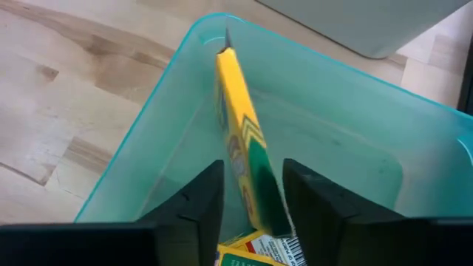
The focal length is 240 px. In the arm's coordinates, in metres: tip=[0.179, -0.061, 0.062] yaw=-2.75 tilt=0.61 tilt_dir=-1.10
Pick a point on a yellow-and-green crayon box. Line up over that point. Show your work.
Yellow-and-green crayon box: at (245, 142)
Spot straight below the gripper: (258, 172)
Error right in the image ≈ -0.006 m
Error up in the image ≈ 0.012 m
Image right, in the arm's axes = (cos(yaw), sin(yaw)) = (cos(-2.75), sin(-2.75)) = (-0.924, -0.382)
Image up, in the arm's axes = (-sin(yaw), cos(yaw)) = (0.382, -0.924)
Move = error right · image right + error up · image up = -0.006 · (-0.924, -0.382) + 0.012 · (0.382, -0.924) = (0.010, -0.009) m
Goal = tip + move = (0.179, -0.061) + (0.010, -0.009) = (0.189, -0.070) m
Length of the move = √(0.010² + (-0.009)²) = 0.013 m
Lined up before moving (within 0.02 m)? 0.013 < 0.02, so yes
